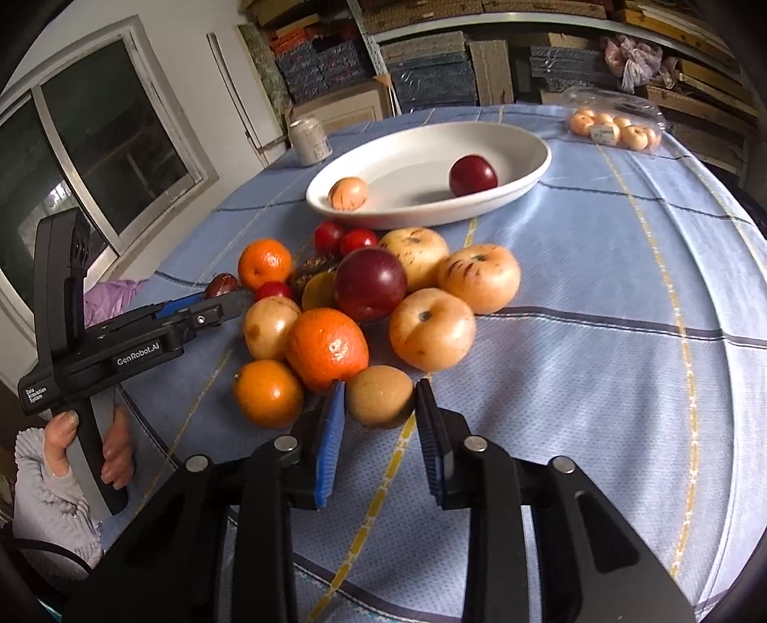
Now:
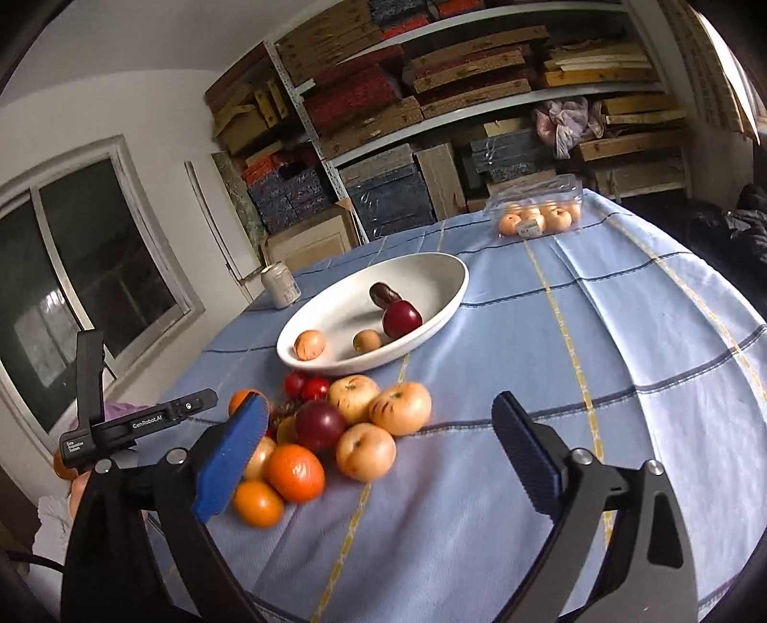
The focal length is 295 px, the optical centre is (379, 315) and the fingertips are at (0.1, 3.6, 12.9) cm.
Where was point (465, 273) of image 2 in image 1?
[547, 150]
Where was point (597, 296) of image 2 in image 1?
[681, 222]
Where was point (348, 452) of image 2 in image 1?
[411, 326]
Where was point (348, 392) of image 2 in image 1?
[411, 245]
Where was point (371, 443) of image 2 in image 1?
[447, 317]
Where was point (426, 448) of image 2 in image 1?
[508, 336]
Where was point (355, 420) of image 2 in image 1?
[417, 284]
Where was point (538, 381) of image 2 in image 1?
[632, 286]
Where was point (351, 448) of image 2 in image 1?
[415, 321]
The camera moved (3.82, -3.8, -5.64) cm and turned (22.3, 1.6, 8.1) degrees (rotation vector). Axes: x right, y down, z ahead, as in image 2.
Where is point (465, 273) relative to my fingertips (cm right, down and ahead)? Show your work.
Same point in image 1: (547, 150)
Lens distortion: too large to triangulate
Depth by eye ≈ 32.3 cm
Right of the camera ≈ 9.8 cm
Down from the camera ≈ -4.7 cm
From the fingertips = (right, down, depth) - fingertips = (9.8, -4.7, 32.3) - (0.1, 3.6, 12.9) = (9.7, -8.3, 19.4) cm
Between the fingers? no
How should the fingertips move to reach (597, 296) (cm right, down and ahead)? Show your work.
Same point in image 1: (681, 222)
Lens distortion: too large to triangulate
Depth by eye ≈ 24.0 cm
Right of the camera ≈ 22.3 cm
Down from the camera ≈ -1.9 cm
From the fingertips = (right, down, depth) - fingertips = (22.3, -1.9, 24.0) - (0.1, 3.6, 12.9) = (22.2, -5.5, 11.1) cm
Between the fingers? no
